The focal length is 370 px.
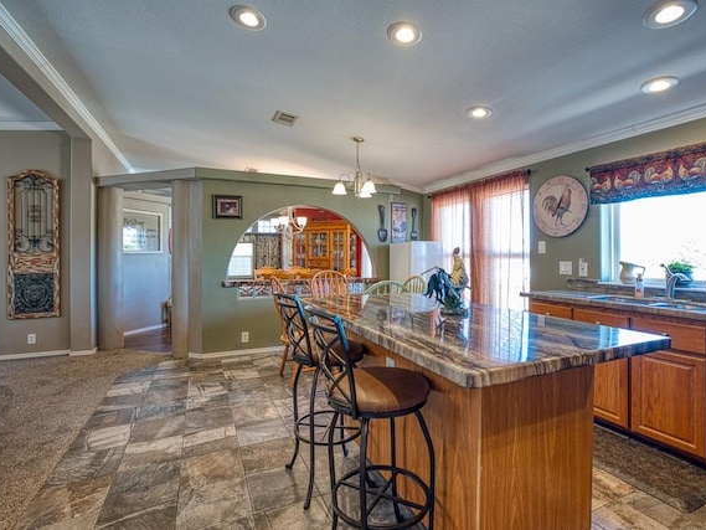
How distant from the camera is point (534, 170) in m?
3.73

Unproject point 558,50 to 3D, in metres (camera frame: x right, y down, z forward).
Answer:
(1.16, -1.20, 2.06)

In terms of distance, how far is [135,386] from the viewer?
346cm

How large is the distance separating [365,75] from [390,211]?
112 inches

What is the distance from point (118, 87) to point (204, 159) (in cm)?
243

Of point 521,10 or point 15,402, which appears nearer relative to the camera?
point 521,10

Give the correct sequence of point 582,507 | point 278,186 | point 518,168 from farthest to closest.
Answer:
point 278,186 → point 518,168 → point 582,507

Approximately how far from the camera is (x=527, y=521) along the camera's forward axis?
1.31 m

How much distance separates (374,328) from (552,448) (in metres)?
0.79

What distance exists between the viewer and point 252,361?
13.9ft

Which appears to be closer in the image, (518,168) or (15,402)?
(15,402)

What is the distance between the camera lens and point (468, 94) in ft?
8.90

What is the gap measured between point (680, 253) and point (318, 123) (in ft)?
10.6

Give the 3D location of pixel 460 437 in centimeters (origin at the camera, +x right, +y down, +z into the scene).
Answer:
(39, 62, 133)

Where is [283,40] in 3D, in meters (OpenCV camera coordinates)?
(-0.44, -1.43, 2.39)

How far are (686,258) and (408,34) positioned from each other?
8.49ft

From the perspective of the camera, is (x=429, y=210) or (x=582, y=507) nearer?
(x=582, y=507)

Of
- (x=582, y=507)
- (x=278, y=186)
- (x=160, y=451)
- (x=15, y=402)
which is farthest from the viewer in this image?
(x=278, y=186)

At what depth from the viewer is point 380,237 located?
5.32 meters

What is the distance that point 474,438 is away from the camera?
1247 mm

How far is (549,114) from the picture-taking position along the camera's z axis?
2839mm

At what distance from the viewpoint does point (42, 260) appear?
4.49 m

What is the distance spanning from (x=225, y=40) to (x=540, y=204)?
308cm
